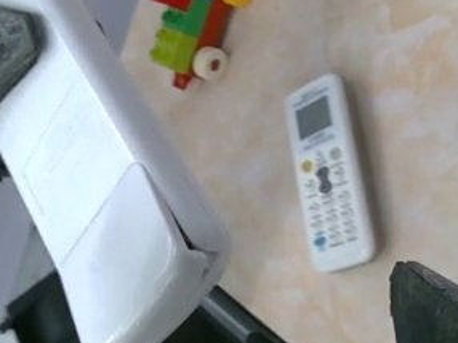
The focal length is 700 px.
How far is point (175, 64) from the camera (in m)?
0.574
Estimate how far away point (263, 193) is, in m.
0.533
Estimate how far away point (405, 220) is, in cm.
43.5
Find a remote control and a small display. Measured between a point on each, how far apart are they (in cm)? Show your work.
Remote control: at (338, 226), depth ~ 44.5 cm
Small display: at (316, 117), depth ~ 47.2 cm
Gap across the image ~ 7.3 cm
Depth gap = 47.2 - 44.5 = 2.7 cm
Distance = sqrt(gap across the image**2 + depth gap**2) = sqrt(7.3**2 + 2.7**2) = 7.8 cm
